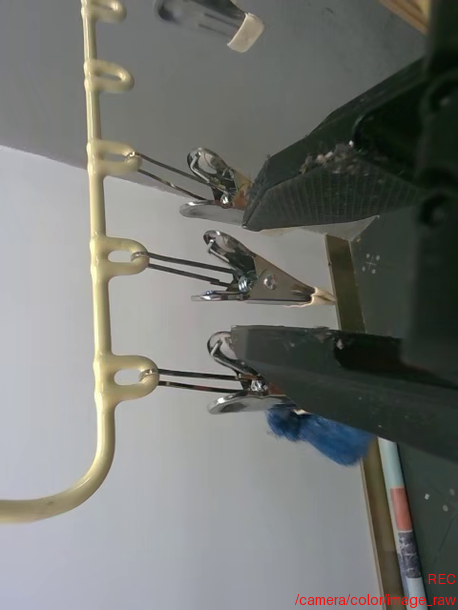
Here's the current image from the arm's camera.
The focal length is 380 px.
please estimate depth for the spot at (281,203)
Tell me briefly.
Approximately 3.3 in.
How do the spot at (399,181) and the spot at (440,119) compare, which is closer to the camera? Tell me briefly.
The spot at (440,119) sits closer.
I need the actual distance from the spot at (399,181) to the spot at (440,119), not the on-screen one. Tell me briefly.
Somewhere around 0.9 in.
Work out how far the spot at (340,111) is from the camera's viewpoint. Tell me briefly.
It's about 2.7 in away.
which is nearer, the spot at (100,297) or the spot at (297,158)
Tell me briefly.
Going with the spot at (297,158).
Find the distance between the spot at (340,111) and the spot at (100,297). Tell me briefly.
Somewhere around 5.3 in.
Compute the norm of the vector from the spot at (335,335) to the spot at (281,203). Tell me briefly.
approx 1.3 in
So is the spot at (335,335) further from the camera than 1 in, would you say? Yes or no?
Yes.
